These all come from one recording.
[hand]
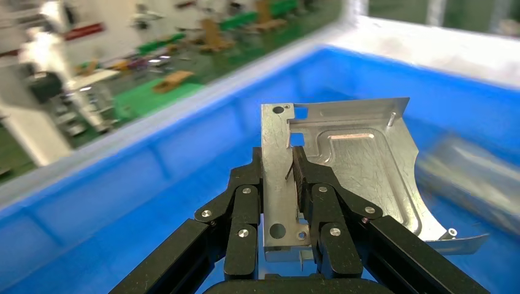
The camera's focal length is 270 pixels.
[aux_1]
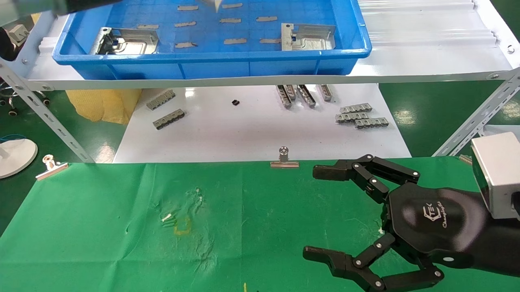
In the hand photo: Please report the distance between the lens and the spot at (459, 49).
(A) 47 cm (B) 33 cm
(A)
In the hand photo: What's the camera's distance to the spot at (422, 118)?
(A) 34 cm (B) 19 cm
(A)
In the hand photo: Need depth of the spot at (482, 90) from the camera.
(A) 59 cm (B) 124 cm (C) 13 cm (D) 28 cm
(D)
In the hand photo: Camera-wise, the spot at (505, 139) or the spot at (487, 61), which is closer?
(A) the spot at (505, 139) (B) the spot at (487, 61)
(A)
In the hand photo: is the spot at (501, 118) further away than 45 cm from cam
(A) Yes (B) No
(B)
